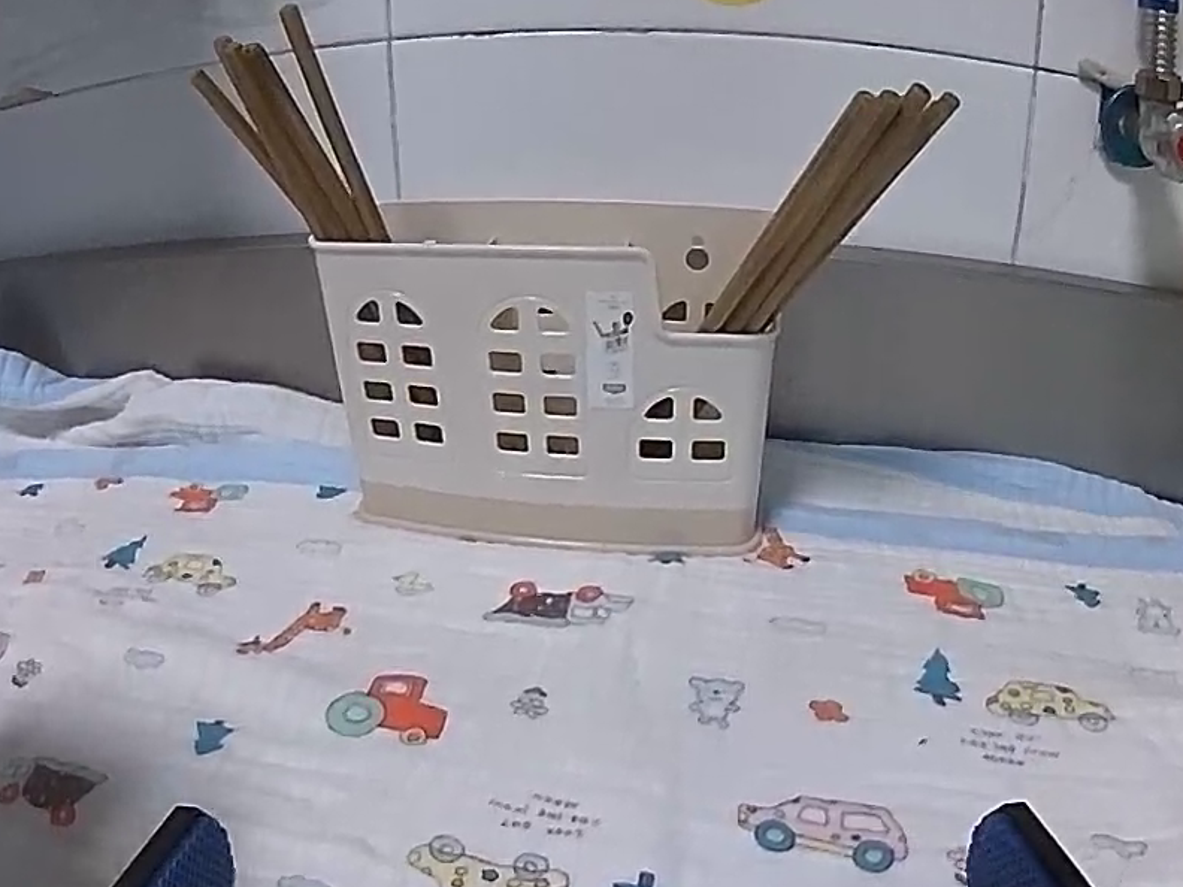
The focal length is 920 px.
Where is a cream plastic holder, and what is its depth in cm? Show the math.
Location: (533, 380)
Edge pixels: (339, 369), (769, 379)
Size in pixels = sqrt((769 - 339)^2 + (379 - 369)^2) = 430 px
Real size: about 18.7 cm
Distance from the camera = focal length * real size / size in pixels = 920 * 18.7 / 430 = 40.0 cm
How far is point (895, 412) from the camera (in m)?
0.471
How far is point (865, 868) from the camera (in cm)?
27.0
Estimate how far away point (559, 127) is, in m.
0.436
